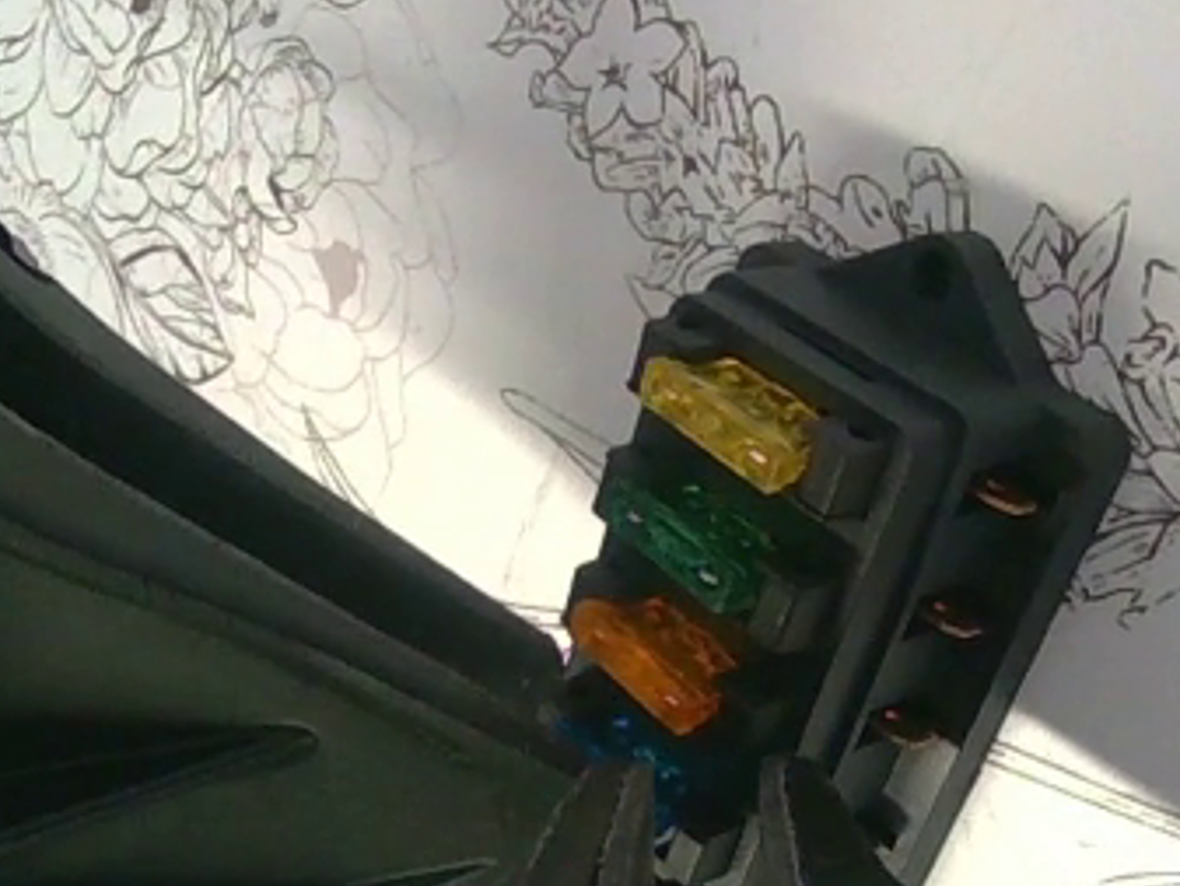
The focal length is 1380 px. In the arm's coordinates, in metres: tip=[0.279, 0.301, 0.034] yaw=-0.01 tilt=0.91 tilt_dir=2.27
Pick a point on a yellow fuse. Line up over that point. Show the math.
Yellow fuse: at (737, 414)
Where the gripper would land: (685, 784)
Gap right in the image ≈ 0.010 m
Gap up in the image ≈ 0.041 m
Image right, in the arm's axes = (cos(yaw), sin(yaw)) = (cos(-0.01), sin(-0.01)) = (1.000, -0.010)
Image up, in the arm's axes = (-sin(yaw), cos(yaw)) = (0.010, 1.000)
Move = gap right × image right + gap up × image up = 0.010 × (1.000, -0.010) + 0.041 × (0.010, 1.000) = (0.010, 0.041) m
Target = tip + move = (0.279, 0.301) + (0.010, 0.041) = (0.289, 0.342) m
Length of the move = √(0.010² + 0.041²) = 0.042 m
Lined up already (within 0.02 m)? 0.042 ≥ 0.02, so no
